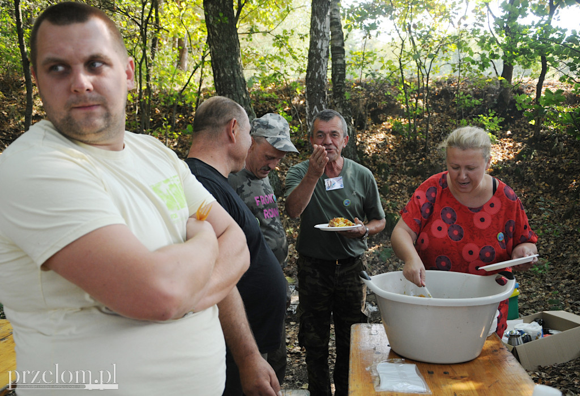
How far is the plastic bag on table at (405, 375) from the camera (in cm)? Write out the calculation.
Endpoints: (374, 387), (429, 389)
Real size ≈ 22.5 cm
Size in the image = √((429 - 374)² + (389 - 387)²) = 55 px
Focal length ≈ 400 px
Depth = focal length · real size / size in the image = 400 · 22.5 / 55 = 163.6 cm
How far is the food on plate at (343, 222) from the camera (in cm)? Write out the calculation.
Endpoints: (328, 223), (355, 223)
Real size ≈ 20.2 cm
Size in the image = 355 - 328 = 27 px
Depth = focal length · real size / size in the image = 400 · 20.2 / 27 = 299.3 cm
